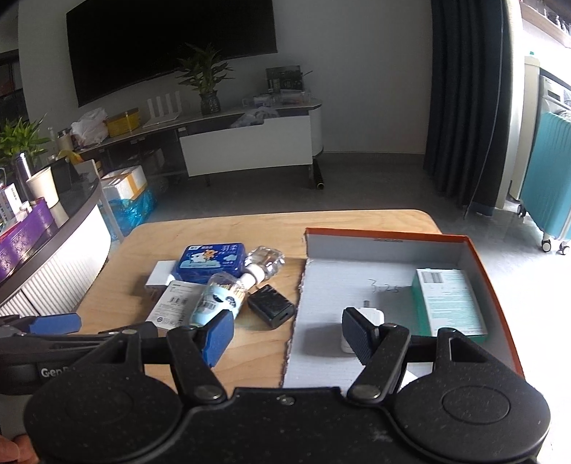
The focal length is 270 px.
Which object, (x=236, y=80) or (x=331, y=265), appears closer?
(x=331, y=265)

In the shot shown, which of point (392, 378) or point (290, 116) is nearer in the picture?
point (392, 378)

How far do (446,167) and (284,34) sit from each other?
3.648ft

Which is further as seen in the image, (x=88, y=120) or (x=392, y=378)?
(x=88, y=120)

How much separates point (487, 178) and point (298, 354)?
1.19 meters

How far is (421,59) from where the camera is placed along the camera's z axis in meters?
1.17

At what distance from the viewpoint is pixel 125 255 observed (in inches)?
16.91

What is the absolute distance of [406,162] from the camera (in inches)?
62.12

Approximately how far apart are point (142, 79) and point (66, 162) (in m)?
0.97

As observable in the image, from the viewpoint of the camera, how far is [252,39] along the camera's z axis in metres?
1.18

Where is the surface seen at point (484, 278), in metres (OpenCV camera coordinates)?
(0.231, 0.050, 0.250)

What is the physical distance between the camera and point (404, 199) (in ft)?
4.09

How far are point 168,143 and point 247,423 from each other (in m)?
1.72

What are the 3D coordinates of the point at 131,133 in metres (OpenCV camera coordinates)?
(-0.871, -0.572, 1.292)

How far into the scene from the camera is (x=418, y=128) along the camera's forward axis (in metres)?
1.43

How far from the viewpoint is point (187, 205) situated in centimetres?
138.3

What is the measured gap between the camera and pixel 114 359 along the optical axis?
68mm
